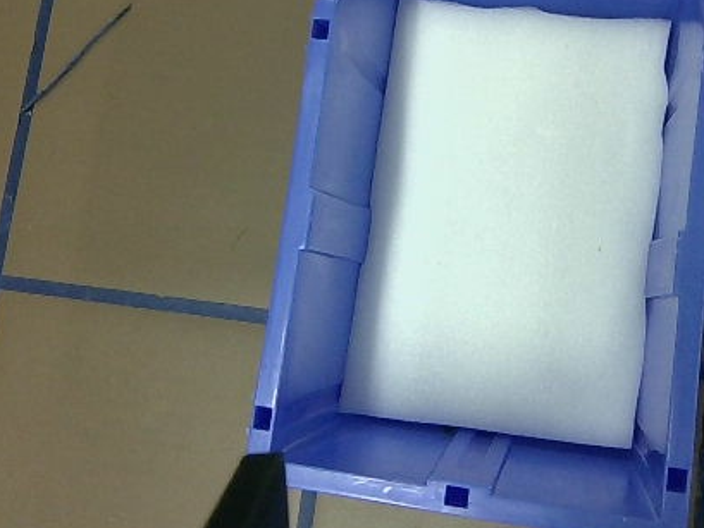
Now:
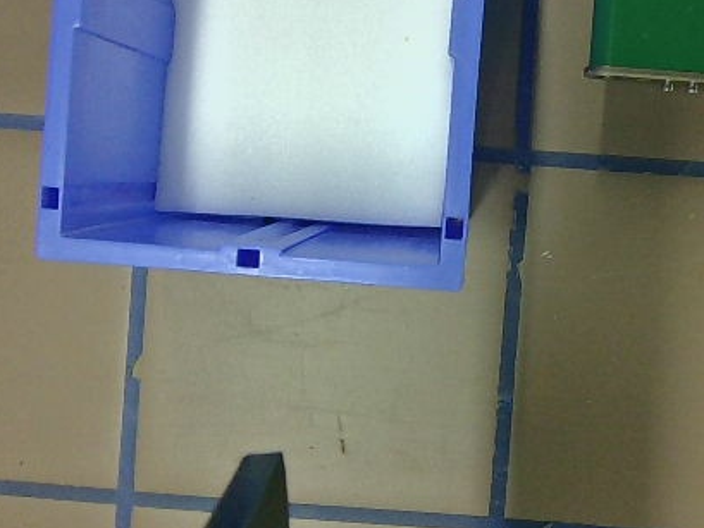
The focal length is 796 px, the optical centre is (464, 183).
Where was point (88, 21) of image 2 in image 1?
[310, 240]
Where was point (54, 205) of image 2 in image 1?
[265, 426]
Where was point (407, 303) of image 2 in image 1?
hidden
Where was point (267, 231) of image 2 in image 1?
[458, 449]
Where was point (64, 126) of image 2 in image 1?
[282, 346]
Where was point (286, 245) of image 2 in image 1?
[490, 478]
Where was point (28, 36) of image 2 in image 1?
[225, 227]
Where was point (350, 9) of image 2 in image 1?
[543, 217]
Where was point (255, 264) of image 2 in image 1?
[463, 503]
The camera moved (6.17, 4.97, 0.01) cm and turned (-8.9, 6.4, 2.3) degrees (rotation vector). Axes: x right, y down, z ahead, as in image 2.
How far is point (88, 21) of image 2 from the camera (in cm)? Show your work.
In image 1: (310, 240)
Lens distortion: small
Without the rotation = (310, 240) rotated by (8.9, -6.4, -2.3) degrees = (215, 124)
Shift in x = 215 - 88 = 127 px
Pixels from centre = 215 - 464 = -249 px
Depth = (focal length · move right - pixels from centre · move ahead) / shift = (796 · 6.17 - (-249) · 0.01) / 127 = (4911.32 - (-2.49)) / 127 = 4913.81 / 127 = 38.7 cm
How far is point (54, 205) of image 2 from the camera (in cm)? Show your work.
In image 1: (265, 426)
Lens distortion: small
Without the rotation = (265, 426) rotated by (8.9, -6.4, -2.3) degrees = (184, 311)
Shift in x = 184 - 54 = 130 px
Pixels from centre = 184 - 464 = -280 px
Depth = (focal length · move right - pixels from centre · move ahead) / shift = (796 · 6.17 - (-280) · 0.01) / 130 = (4911.32 - (-2.8)) / 130 = 4914.12 / 130 = 37.8 cm
